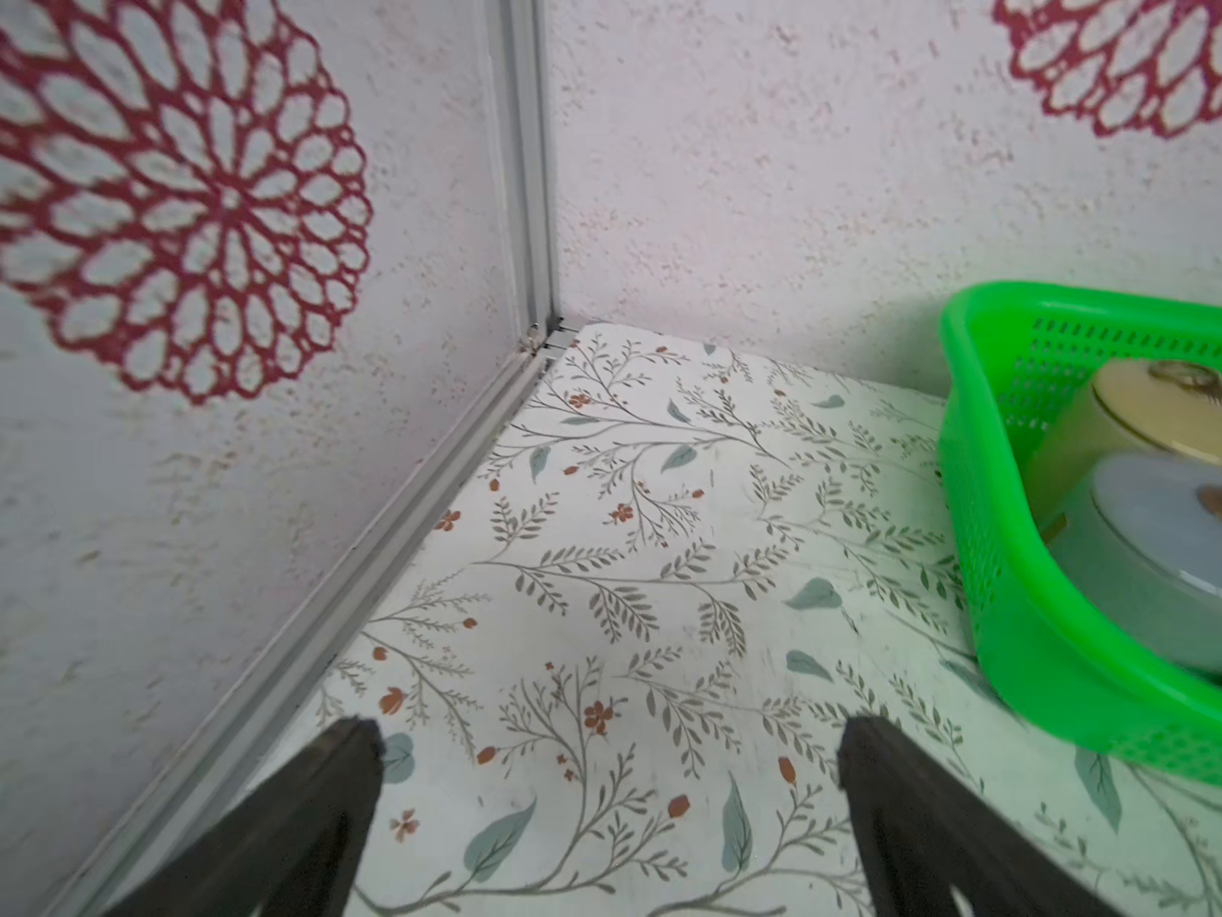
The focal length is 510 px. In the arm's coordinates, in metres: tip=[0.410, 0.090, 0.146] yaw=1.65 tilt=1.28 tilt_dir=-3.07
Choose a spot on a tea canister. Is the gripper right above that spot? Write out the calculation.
Tea canister: at (1191, 555)
Where the gripper would land: (613, 887)
Offset right in the image ≈ 0.210 m
Offset up in the image ≈ 0.076 m
Image right, in the arm's axes = (cos(yaw), sin(yaw)) = (cos(1.65), sin(1.65)) = (-0.079, 0.997)
Image up, in the arm's axes = (-sin(yaw), cos(yaw)) = (-0.997, -0.079)
Move = offset right × image right + offset up × image up = 0.210 × (-0.079, 0.997) + 0.076 × (-0.997, -0.079) = (-0.092, 0.203) m
New position = tip + move = (0.410, 0.090) + (-0.092, 0.203) = (0.318, 0.293) m
Length of the move = √((-0.092)² + 0.203²) = 0.223 m
Lined up (within 0.02 m)? 0.223 ≥ 0.02, so no
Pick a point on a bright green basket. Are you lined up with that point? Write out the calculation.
Bright green basket: at (1028, 335)
Where the gripper would land: (613, 887)
Offset right in the image ≈ 0.254 m
Offset up in the image ≈ 0.241 m
Image right, in the arm's axes = (cos(yaw), sin(yaw)) = (cos(1.65), sin(1.65)) = (-0.079, 0.997)
Image up, in the arm's axes = (-sin(yaw), cos(yaw)) = (-0.997, -0.079)
Move = offset right × image right + offset up × image up = 0.254 × (-0.079, 0.997) + 0.241 × (-0.997, -0.079) = (-0.260, 0.234) m
New position = tip + move = (0.410, 0.090) + (-0.260, 0.234) = (0.150, 0.324) m
Length of the move = √((-0.260)² + 0.234²) = 0.350 m
Lined up (within 0.02 m)? 0.350 ≥ 0.02, so no
